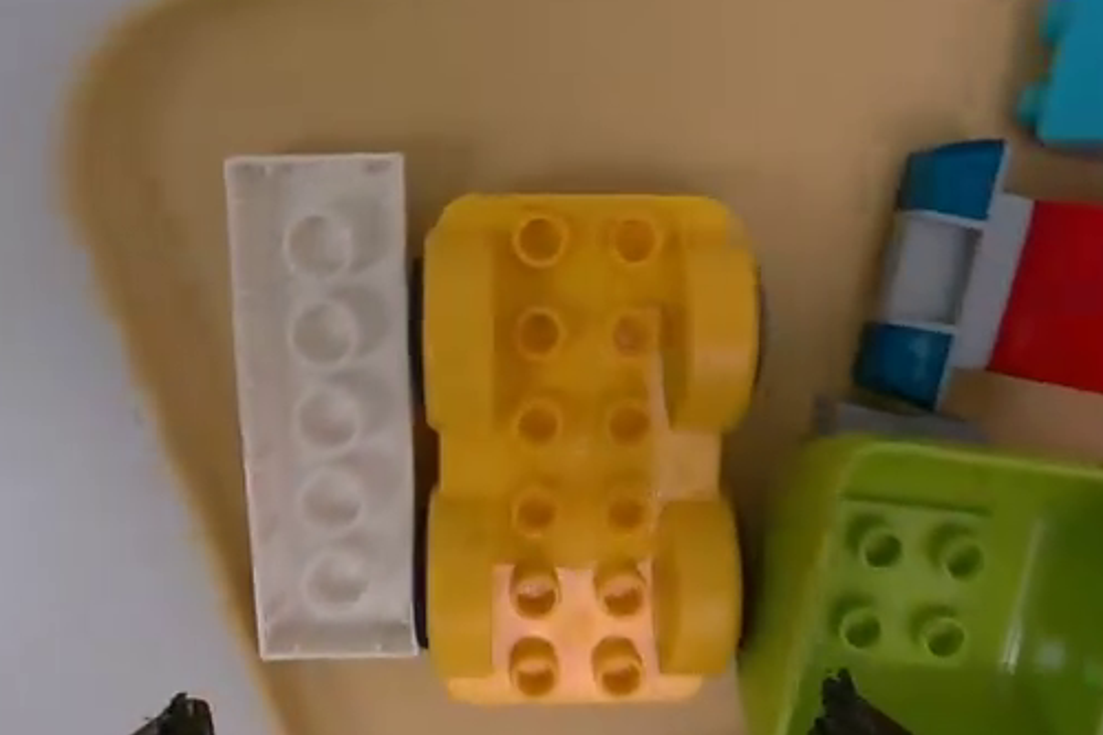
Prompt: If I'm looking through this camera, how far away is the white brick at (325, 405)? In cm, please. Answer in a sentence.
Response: In this image, the depth of the white brick at (325, 405) is roughly 16.3 centimetres.

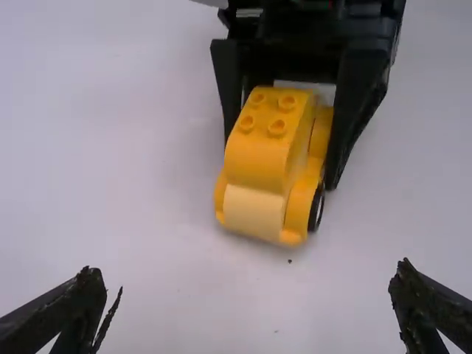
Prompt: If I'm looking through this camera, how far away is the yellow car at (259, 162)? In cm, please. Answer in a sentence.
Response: In this image, the depth of the yellow car at (259, 162) is roughly 13.6 centimetres.

